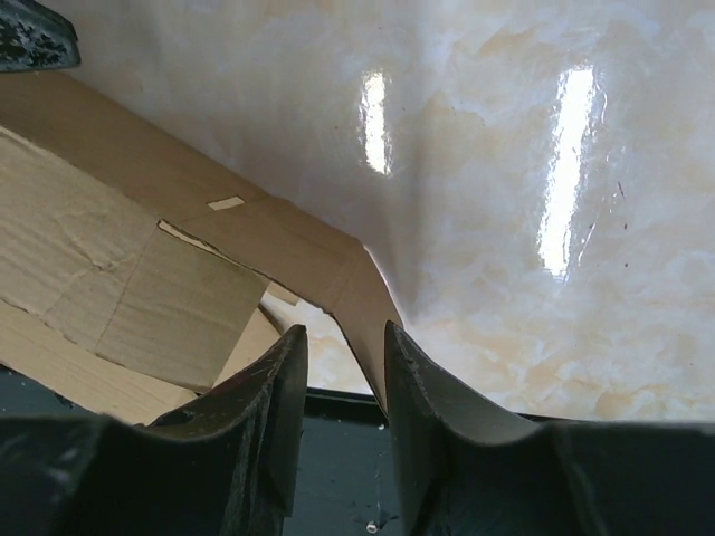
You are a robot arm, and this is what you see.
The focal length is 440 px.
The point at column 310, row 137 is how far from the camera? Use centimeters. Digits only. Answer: 19.9
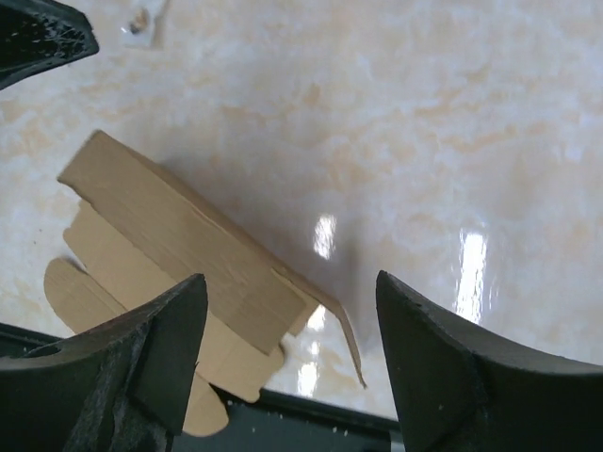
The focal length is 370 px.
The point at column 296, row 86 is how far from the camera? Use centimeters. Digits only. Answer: 34.2
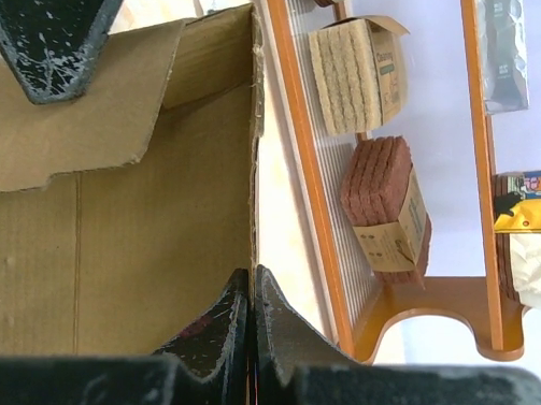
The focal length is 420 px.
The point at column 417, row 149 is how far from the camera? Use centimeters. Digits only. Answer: 64.9
